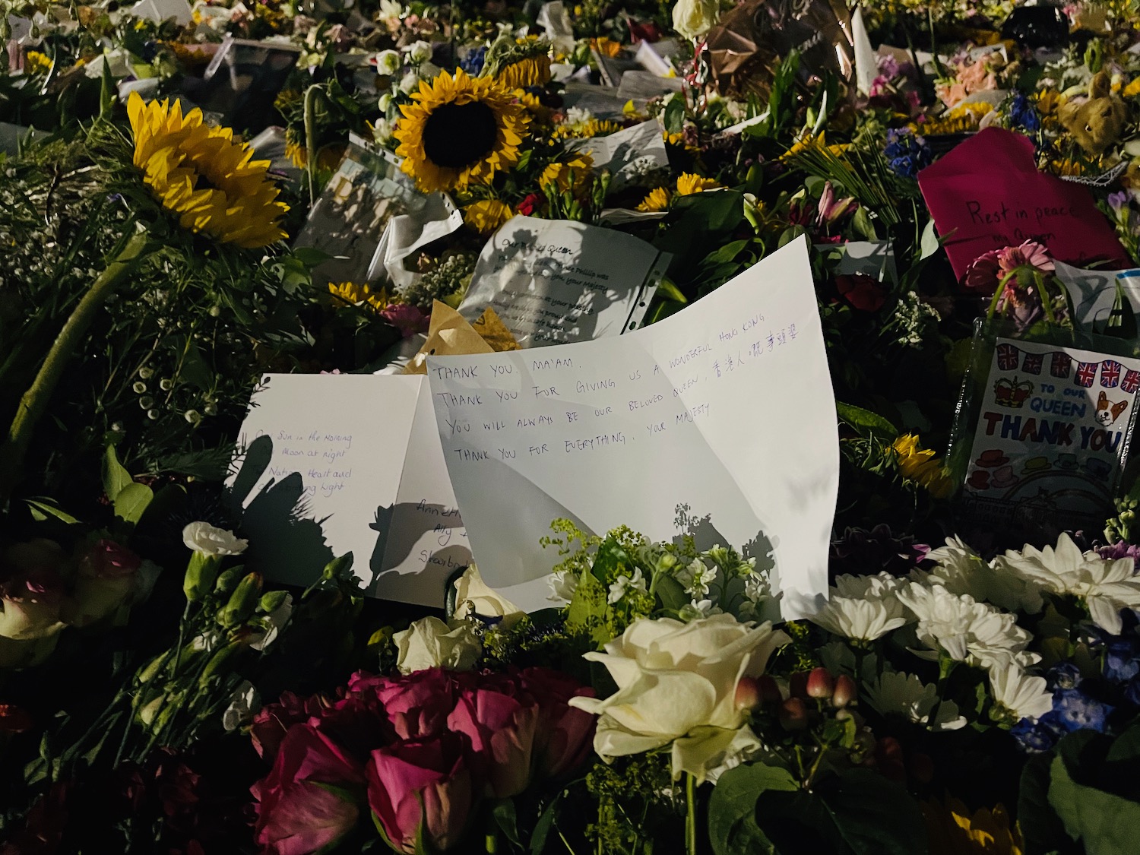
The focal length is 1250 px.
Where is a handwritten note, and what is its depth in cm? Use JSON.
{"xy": [657, 435], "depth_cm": 81.5}
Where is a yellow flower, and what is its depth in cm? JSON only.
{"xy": [205, 175], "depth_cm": 82.5}
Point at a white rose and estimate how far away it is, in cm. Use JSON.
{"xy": [679, 690], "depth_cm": 60.1}
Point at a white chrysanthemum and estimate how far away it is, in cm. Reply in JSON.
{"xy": [967, 628], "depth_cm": 66.6}
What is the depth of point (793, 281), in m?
0.765
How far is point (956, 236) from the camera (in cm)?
102.6
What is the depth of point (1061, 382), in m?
0.844
